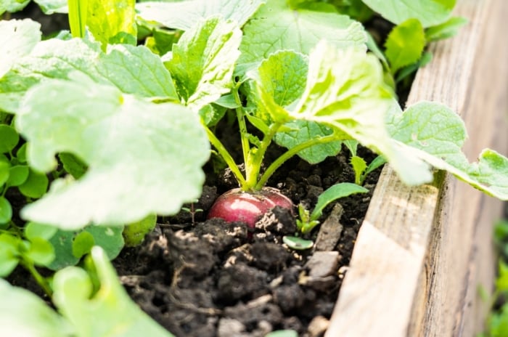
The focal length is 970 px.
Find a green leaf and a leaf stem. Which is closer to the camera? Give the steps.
Green leaf: at (112, 154), depth ≈ 34.0 cm
Leaf stem: at (242, 127), depth ≈ 44.1 cm
Depths: 34.0 < 44.1
Closer to the camera: green leaf
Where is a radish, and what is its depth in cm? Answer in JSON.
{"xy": [248, 205], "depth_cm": 41.3}
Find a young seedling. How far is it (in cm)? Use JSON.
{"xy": [318, 211], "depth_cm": 40.4}
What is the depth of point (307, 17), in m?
0.51
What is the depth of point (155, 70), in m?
0.40
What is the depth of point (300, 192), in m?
0.45
